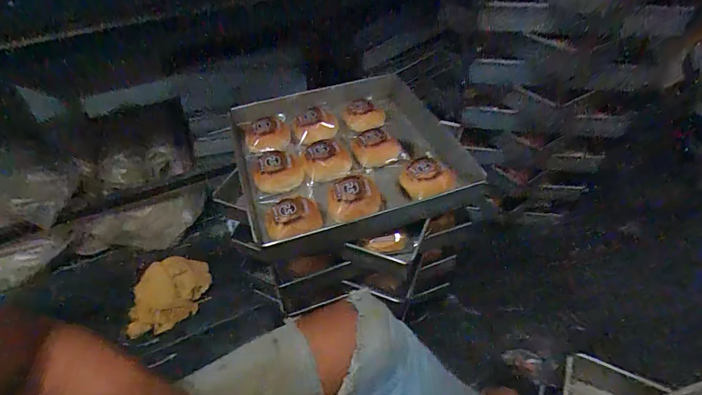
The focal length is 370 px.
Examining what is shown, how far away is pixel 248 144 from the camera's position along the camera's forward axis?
811 millimetres

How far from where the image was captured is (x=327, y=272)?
2.204 feet

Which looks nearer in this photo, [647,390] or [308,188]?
[647,390]

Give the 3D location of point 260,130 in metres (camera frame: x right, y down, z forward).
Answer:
(-0.190, -0.141, 0.770)

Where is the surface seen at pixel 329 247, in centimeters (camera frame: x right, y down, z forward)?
(-3.7, 8.8, 63.9)

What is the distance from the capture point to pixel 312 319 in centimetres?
49.8

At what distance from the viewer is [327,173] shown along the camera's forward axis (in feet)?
2.423

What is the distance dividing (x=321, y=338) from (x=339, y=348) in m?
0.028

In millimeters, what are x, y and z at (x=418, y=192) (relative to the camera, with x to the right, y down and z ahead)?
(120, -8, 651)

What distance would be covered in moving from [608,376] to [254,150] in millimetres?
743

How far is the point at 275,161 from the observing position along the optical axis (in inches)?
28.44

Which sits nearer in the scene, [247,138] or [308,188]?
[308,188]

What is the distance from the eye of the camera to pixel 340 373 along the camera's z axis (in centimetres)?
45.3

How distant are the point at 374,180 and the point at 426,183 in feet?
0.320

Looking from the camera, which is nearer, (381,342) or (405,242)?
(381,342)

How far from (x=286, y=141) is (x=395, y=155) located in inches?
9.33

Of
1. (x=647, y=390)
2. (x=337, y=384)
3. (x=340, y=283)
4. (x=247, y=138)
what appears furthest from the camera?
(x=247, y=138)

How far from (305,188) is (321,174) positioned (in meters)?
0.048

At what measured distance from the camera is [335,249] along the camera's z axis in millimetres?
641

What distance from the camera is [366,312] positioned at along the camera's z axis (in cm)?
48.9

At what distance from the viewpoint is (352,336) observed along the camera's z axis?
470 millimetres

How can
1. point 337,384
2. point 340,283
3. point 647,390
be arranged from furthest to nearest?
point 340,283 → point 647,390 → point 337,384

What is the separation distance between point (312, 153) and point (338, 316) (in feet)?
1.146
